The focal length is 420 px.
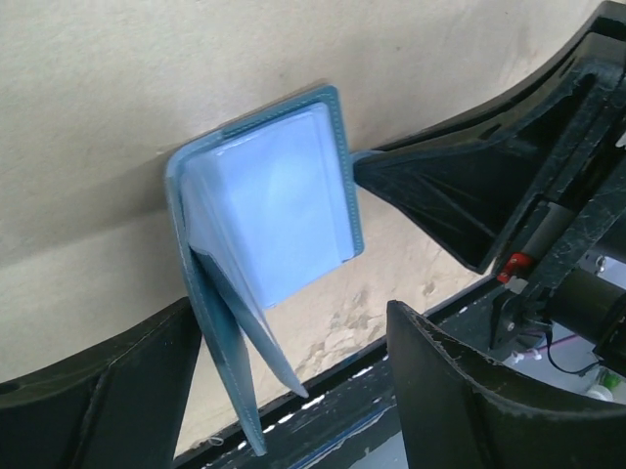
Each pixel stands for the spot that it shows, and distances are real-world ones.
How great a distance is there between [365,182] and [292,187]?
0.130ft

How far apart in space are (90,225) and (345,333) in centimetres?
18.5

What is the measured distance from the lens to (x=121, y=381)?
84mm

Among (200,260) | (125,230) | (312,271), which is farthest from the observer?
(312,271)

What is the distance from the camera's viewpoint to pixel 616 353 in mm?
366

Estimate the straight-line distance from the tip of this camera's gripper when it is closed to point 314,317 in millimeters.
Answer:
123

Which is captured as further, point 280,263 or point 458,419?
point 280,263

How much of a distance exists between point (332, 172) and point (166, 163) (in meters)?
0.080

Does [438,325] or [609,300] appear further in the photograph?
[609,300]

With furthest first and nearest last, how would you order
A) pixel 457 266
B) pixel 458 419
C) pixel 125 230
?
pixel 457 266 → pixel 125 230 → pixel 458 419

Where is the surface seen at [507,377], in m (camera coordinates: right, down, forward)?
(0.038, 0.028, 0.081)

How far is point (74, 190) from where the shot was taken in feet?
0.518

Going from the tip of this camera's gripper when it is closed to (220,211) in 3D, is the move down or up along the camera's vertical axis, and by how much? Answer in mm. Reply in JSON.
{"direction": "up", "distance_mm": 36}

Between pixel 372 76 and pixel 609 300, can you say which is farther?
pixel 609 300

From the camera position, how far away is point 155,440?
0.334 ft

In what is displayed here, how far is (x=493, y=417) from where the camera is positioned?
2.42 inches

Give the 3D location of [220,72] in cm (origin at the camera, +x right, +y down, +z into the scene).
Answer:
(-3.7, -6.5, 16.9)

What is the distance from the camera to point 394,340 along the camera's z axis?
13.2 cm

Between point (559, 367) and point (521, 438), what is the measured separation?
608 millimetres

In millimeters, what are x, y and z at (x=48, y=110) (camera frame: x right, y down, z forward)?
(-90, -42, 143)

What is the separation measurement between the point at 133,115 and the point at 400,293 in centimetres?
22.1

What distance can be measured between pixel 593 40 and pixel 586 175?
0.044 meters

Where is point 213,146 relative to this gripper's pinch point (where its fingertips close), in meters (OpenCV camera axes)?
(-0.035, -0.063, 0.029)

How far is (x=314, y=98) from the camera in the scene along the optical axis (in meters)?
0.192

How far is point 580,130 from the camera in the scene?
132 mm

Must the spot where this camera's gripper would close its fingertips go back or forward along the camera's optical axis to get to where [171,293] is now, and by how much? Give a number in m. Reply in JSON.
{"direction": "forward", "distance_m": 0.053}

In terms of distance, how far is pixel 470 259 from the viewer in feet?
0.628
